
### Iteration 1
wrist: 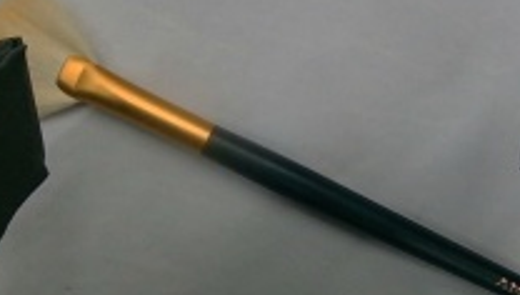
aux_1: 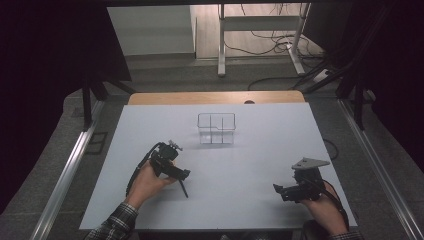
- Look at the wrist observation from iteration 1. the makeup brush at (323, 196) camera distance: 5 in

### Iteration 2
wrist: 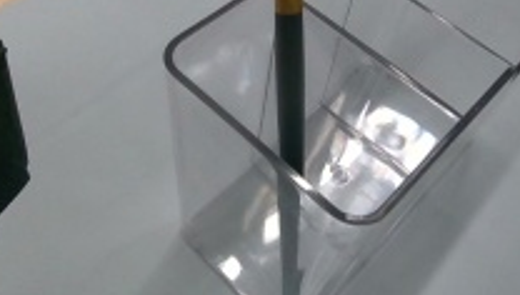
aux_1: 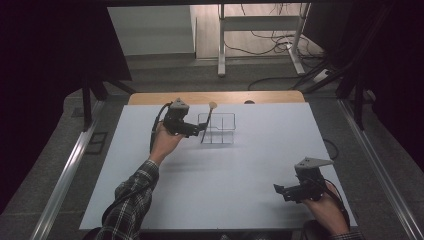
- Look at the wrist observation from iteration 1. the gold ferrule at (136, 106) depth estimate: 5 in
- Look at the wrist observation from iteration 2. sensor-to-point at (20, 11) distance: 10 in
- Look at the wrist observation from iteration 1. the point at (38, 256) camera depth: 5 in
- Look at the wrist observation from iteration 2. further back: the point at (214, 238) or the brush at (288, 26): the point at (214, 238)
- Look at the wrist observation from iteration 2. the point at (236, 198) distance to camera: 5 in
